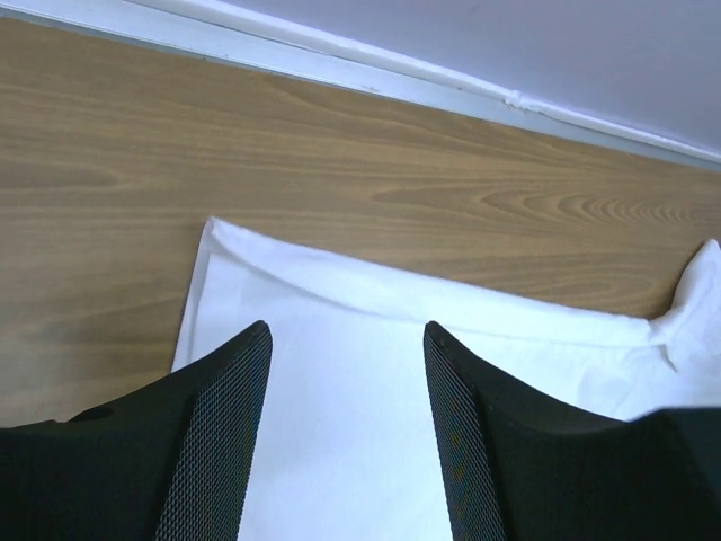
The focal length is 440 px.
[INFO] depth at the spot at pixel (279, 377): 24.4 centimeters
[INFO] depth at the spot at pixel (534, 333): 35.1 centimeters
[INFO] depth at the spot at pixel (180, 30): 23.8 centimeters
